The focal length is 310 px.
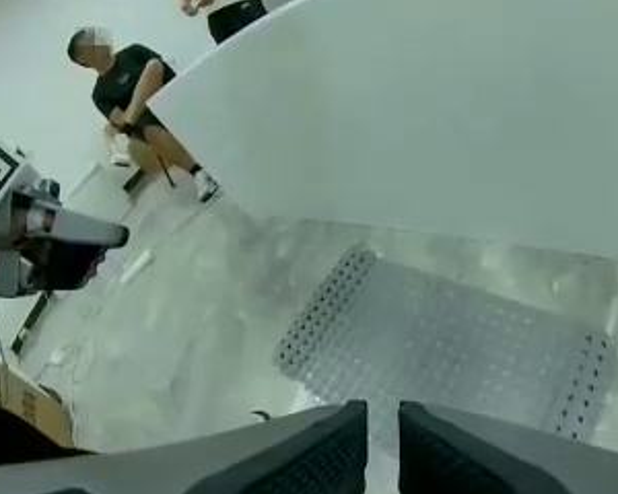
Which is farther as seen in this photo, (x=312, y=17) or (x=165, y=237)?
(x=165, y=237)

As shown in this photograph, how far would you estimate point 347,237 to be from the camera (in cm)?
89.5

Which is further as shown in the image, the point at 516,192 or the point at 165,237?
the point at 165,237

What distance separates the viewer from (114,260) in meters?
1.987

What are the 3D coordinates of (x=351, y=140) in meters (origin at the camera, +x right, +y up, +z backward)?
(0.083, 0.221, -0.623)

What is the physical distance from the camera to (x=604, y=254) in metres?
0.439

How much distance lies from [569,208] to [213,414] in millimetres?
940

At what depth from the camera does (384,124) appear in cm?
53.4

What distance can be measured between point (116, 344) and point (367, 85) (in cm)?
142.9

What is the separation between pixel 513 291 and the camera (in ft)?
1.734

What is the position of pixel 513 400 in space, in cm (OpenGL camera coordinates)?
(33.3, -26.3, -41.5)

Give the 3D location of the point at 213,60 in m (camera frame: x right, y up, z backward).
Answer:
(-0.226, 0.410, -0.642)

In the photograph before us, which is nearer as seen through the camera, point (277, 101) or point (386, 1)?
point (386, 1)

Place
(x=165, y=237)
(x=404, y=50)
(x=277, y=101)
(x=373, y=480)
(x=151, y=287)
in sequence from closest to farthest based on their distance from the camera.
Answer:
(x=404, y=50) → (x=373, y=480) → (x=277, y=101) → (x=151, y=287) → (x=165, y=237)

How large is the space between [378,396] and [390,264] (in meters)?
0.318

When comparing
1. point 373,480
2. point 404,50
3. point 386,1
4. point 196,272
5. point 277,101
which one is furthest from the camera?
point 196,272

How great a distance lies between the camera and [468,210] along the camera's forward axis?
1.936 ft

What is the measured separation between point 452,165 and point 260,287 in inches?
26.45

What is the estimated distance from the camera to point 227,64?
630mm

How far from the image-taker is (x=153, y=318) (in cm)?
123.1

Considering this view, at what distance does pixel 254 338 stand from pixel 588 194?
83.9 centimetres

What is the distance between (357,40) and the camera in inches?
16.61

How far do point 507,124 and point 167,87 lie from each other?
88.5cm
